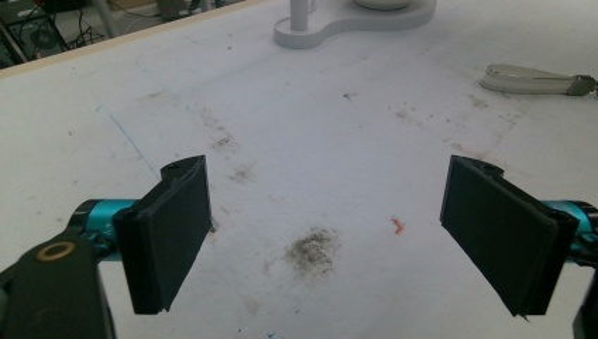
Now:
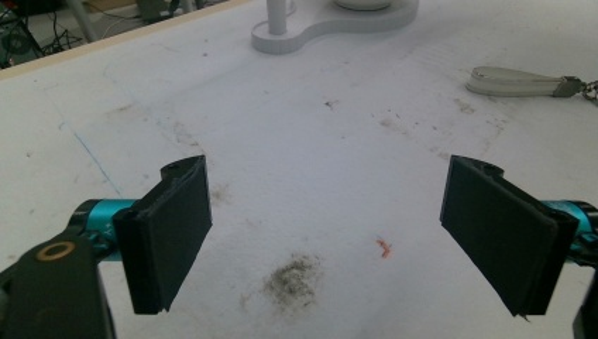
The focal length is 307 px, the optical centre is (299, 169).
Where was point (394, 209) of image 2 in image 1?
[407, 192]
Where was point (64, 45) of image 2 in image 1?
[87, 41]
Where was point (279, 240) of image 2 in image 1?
[300, 215]
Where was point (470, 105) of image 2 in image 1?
[484, 100]
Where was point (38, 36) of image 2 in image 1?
[64, 31]
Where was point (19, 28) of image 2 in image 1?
[47, 24]
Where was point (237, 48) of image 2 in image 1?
[260, 43]
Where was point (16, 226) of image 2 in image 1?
[62, 194]
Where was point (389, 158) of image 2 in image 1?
[404, 147]
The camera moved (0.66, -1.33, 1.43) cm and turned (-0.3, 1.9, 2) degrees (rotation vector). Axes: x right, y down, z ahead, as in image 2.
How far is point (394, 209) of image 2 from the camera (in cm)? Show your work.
Same point in image 1: (407, 192)
Lens distortion: small
Without the rotation = (407, 192) rotated by (0.3, -1.9, -2) degrees = (396, 187)
Parallax in y = 187 - 209 = -22 px
Pixels from centre = 187 - 169 = 18 px
Depth = (focal length · move down - pixels from centre · move ahead) / parallax = (307 · (-1.33) - 18 · 1.43) / (-22) = (-408.31 - 25.74) / (-22) = -434.05 / (-22) = 19.7 cm
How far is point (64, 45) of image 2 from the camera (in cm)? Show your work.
Same point in image 1: (87, 41)
Lens distortion: small
Without the rotation = (87, 41) rotated by (0.3, -1.9, -2) degrees = (67, 44)
Parallax in x = 67 - 64 = 3 px, too small to triangulate
Depth by eye ≈ 159.4 cm
